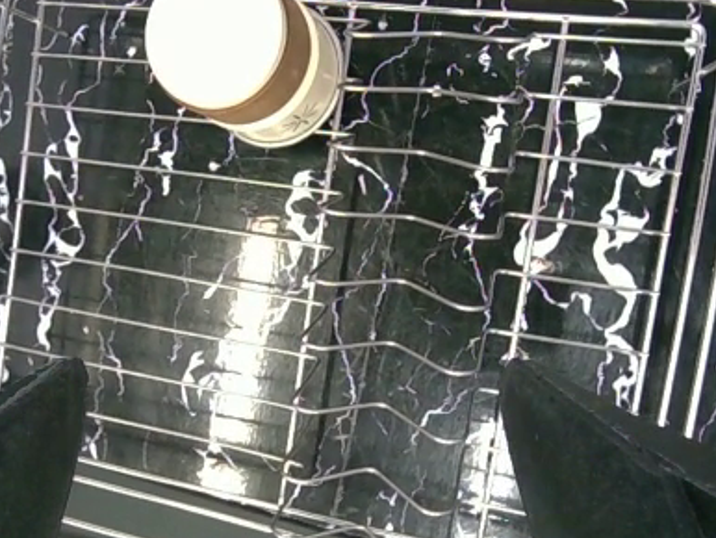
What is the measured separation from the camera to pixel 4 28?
439mm

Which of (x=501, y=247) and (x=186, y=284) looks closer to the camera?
(x=501, y=247)

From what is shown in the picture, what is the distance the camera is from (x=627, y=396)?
0.391 metres

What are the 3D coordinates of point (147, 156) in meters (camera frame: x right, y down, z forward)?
(-0.130, -0.069, 0.439)

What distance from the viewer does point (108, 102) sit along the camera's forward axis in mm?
443

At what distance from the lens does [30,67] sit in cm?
45.4

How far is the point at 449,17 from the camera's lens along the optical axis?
0.405 meters

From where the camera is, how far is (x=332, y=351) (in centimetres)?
41.9

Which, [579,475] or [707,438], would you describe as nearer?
[579,475]

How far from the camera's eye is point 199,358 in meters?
0.434

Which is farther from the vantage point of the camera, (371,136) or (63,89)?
(63,89)

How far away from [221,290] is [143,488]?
0.135m

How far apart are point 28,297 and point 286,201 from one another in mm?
184

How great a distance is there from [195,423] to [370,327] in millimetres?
124

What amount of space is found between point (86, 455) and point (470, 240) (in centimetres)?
27.4

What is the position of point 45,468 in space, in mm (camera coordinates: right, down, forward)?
(-55, 35, 122)

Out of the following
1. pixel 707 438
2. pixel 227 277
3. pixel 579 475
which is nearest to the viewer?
pixel 579 475

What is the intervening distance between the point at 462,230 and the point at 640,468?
315mm

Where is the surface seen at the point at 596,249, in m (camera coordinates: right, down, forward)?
(0.125, -0.010, 0.393)

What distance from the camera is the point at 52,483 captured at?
125 mm

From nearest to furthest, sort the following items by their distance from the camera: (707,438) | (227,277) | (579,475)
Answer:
(579,475) < (707,438) < (227,277)

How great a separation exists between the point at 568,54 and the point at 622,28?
1.14 inches

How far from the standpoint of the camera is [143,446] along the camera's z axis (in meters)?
0.442
